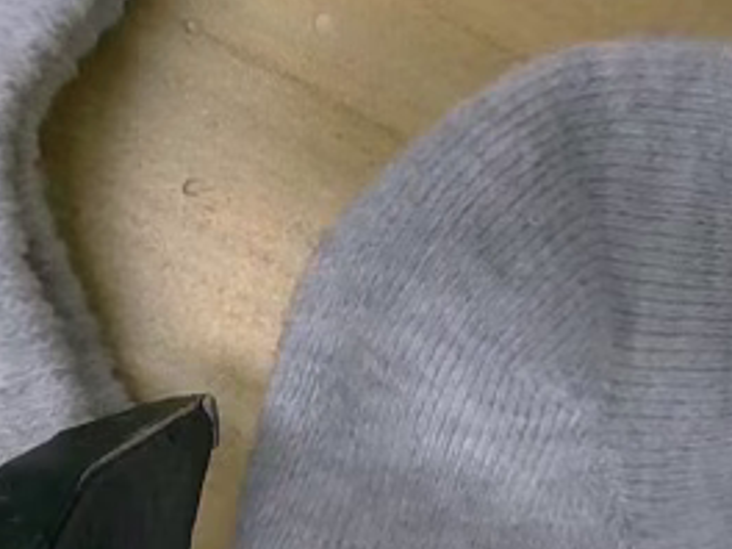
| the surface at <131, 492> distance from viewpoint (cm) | 8 |
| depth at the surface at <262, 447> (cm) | 11 |
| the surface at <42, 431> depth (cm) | 11 |
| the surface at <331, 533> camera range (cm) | 11 |
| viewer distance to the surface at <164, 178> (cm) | 11 |
